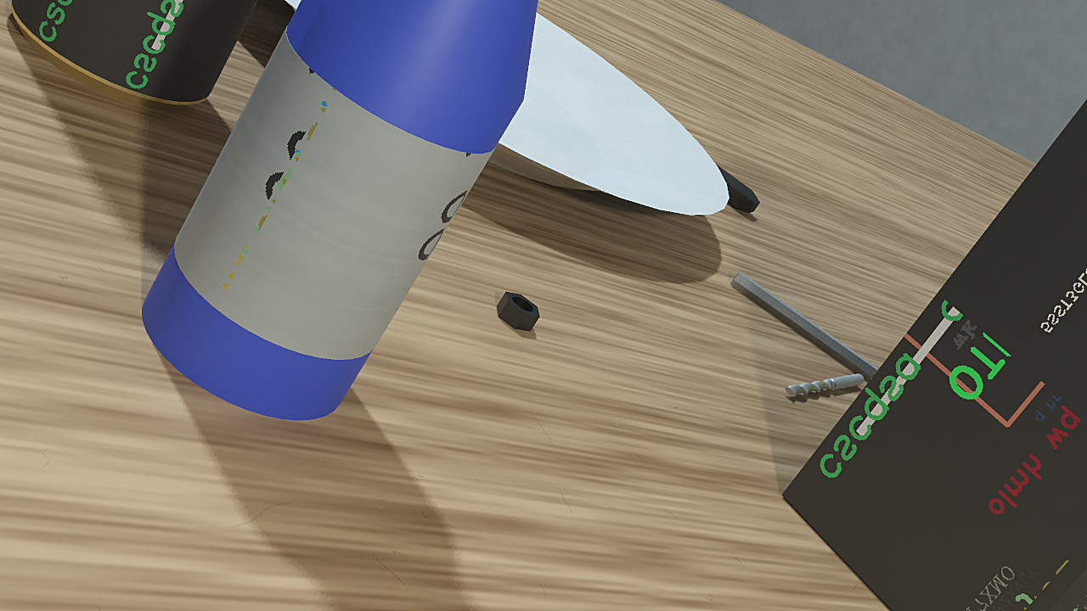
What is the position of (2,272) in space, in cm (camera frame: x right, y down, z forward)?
(-9.8, -0.6, 25.2)

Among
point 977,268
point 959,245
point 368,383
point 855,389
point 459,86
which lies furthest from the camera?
point 959,245

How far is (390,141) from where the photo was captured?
0.24 m

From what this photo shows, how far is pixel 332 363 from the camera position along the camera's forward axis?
26.0 centimetres

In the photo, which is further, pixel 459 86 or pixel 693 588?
pixel 693 588

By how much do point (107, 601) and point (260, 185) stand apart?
7.9 cm

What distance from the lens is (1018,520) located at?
1.045ft

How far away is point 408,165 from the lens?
23.9 cm

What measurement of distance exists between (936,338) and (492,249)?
0.417ft

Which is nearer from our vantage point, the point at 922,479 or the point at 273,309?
the point at 273,309

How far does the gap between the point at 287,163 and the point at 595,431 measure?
121 mm

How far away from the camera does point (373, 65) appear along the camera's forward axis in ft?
0.76

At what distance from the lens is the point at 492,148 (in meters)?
0.25

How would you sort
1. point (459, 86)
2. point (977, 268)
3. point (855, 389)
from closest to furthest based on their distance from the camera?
1. point (459, 86)
2. point (977, 268)
3. point (855, 389)

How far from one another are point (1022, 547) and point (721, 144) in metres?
0.40

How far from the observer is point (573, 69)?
0.59 meters

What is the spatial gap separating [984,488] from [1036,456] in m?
0.01

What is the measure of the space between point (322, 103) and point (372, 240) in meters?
0.03

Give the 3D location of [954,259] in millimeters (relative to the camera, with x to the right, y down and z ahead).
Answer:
(228, -26, 775)

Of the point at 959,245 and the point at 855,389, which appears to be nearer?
the point at 855,389

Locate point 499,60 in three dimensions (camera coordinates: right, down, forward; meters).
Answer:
(-0.007, -0.042, 0.239)

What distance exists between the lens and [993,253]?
0.33 m

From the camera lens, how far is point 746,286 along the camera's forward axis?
1.619ft
